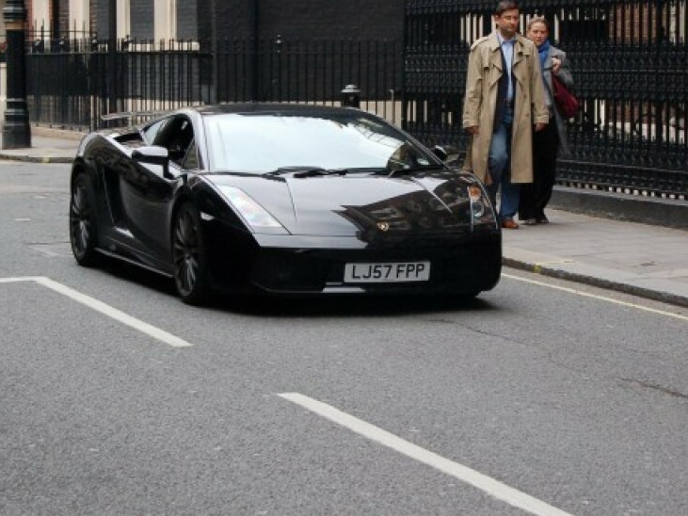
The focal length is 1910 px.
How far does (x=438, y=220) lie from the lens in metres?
11.3

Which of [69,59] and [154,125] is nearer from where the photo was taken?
[154,125]

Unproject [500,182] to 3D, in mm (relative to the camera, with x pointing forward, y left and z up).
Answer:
(16029, -1314, 637)

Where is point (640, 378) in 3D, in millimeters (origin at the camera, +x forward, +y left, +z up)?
(9264, -1437, -582)

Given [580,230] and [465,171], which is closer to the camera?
[465,171]

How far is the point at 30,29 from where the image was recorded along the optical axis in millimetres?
39194

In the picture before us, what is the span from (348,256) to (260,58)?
61.3 feet

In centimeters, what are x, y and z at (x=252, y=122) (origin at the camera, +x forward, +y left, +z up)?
(1233, 59, 87)

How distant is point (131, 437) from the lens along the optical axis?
772 centimetres

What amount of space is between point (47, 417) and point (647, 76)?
919 cm

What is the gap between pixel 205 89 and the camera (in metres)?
30.2

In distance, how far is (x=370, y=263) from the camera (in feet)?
36.2

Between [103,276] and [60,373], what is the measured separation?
4.09 meters

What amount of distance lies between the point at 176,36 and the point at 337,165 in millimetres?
20529

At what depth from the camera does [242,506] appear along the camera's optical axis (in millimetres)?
6568

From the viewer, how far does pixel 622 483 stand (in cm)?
694

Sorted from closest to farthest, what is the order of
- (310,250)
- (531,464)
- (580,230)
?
1. (531,464)
2. (310,250)
3. (580,230)

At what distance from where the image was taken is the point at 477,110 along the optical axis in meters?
15.9

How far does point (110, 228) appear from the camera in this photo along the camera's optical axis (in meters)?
13.2

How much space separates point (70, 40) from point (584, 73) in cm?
1843

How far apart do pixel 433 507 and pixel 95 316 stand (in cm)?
500

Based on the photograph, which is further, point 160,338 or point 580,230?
point 580,230

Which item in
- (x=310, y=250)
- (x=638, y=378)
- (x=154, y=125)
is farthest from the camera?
(x=154, y=125)
